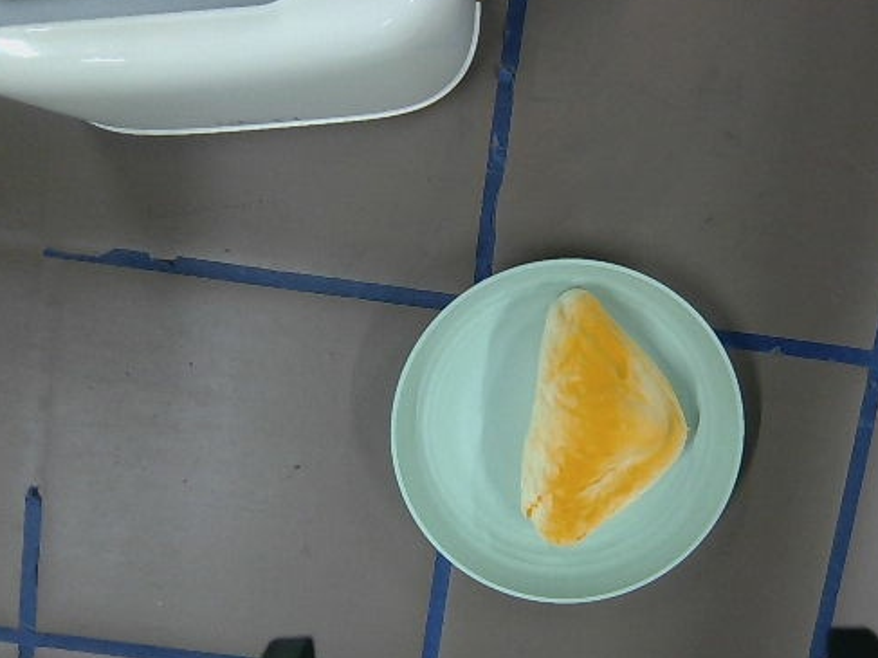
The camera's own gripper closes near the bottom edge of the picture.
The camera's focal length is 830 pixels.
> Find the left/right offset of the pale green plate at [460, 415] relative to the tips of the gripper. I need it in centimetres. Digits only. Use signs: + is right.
-3.8
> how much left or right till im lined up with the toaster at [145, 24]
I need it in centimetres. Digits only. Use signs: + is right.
-14.4
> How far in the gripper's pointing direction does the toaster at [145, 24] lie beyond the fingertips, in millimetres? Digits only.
160
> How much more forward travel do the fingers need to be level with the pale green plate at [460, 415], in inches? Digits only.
12.8
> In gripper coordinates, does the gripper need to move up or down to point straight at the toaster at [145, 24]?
up
